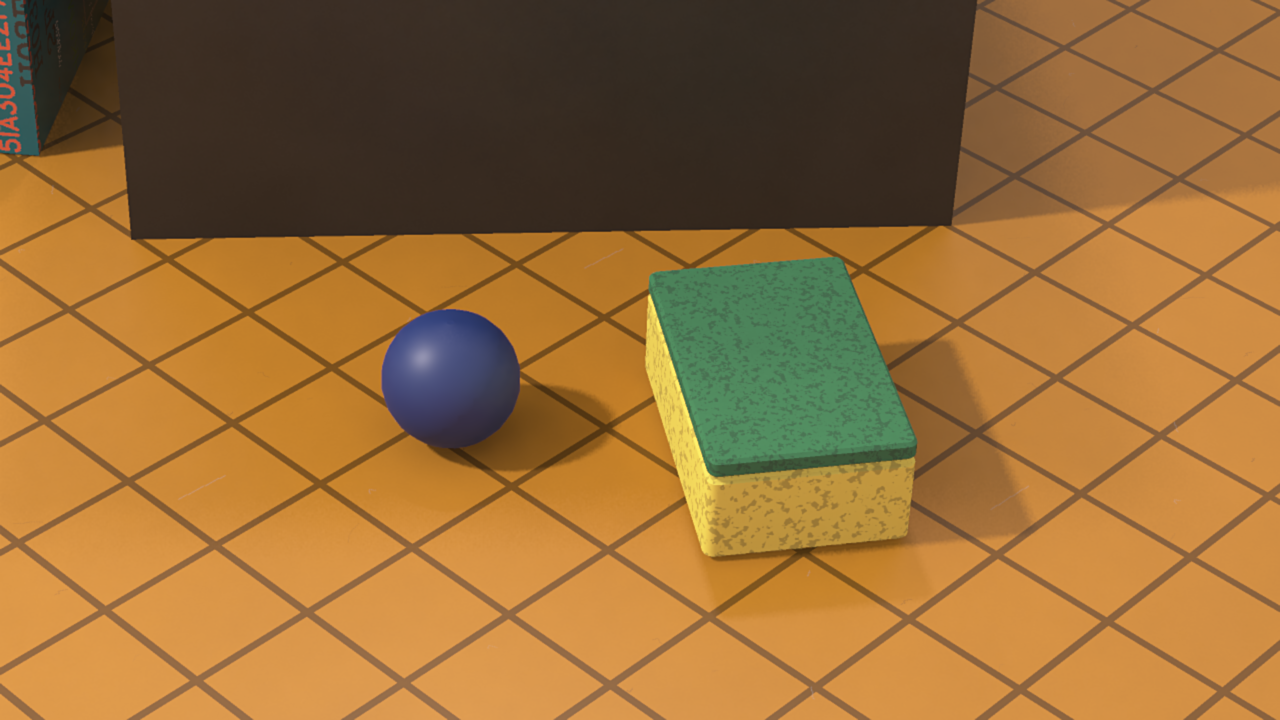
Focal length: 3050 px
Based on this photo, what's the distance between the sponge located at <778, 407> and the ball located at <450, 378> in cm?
9.2 centimetres
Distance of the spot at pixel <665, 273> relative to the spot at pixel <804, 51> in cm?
9.2 centimetres
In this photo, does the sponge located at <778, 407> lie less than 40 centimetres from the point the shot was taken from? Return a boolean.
false
